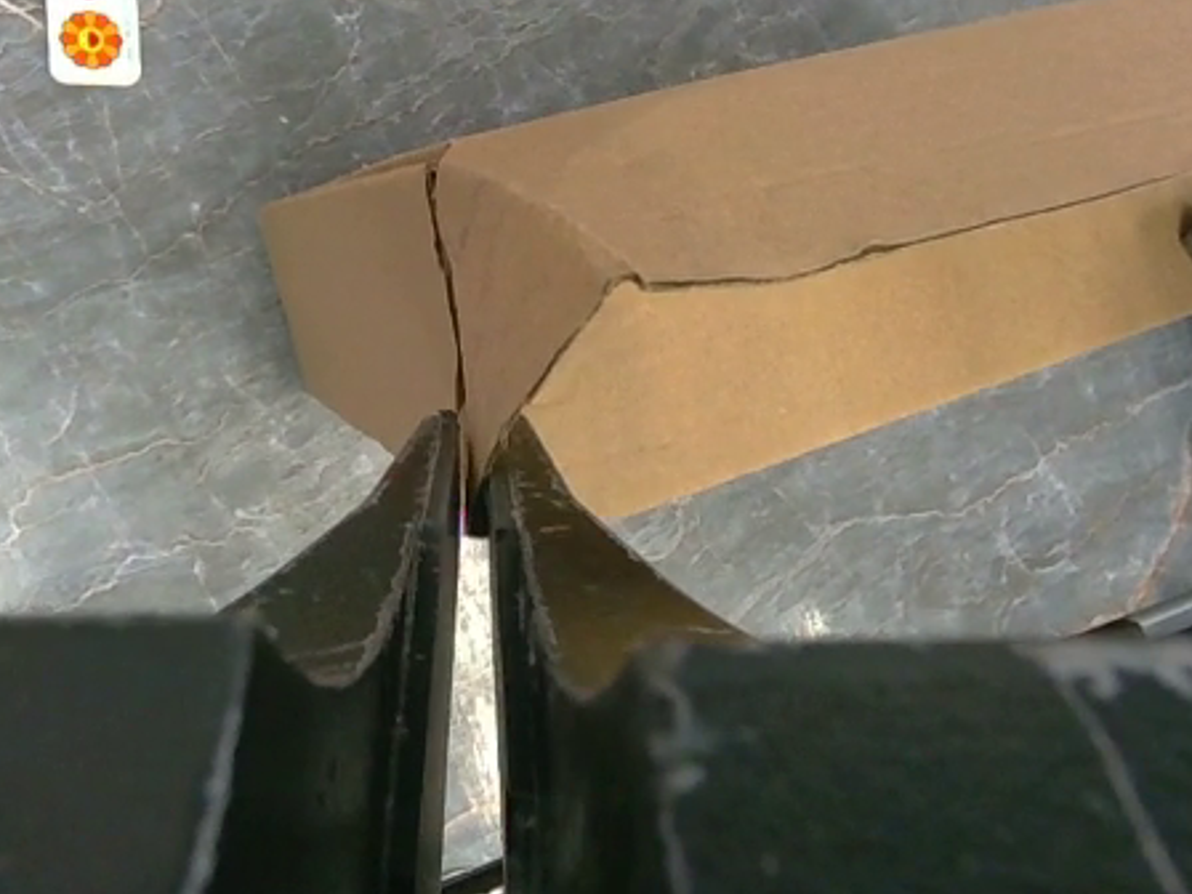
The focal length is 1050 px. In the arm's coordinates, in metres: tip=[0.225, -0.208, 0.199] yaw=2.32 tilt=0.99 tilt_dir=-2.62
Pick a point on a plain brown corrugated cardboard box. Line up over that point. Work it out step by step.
Plain brown corrugated cardboard box: pixel (807, 203)
Spot straight below the gripper: (289, 411)
Gap right in the image: about 0.038 m
Gap up in the image: about 0.030 m
Image right, in the arm's axes = (cos(yaw), sin(yaw)) = (cos(2.32), sin(2.32)) = (-0.681, 0.732)
Image up, in the arm's axes = (-sin(yaw), cos(yaw)) = (-0.732, -0.681)
Move = gap right * image right + gap up * image up = 0.038 * (-0.681, 0.732) + 0.030 * (-0.732, -0.681) = (-0.048, 0.007) m
New position = tip + move = (0.225, -0.208) + (-0.048, 0.007) = (0.177, -0.201) m
Distance to move = sqrt((-0.048)^2 + 0.007^2) = 0.049 m
Lined up before moving (within 0.02 m)? 0.049 >= 0.02, so no
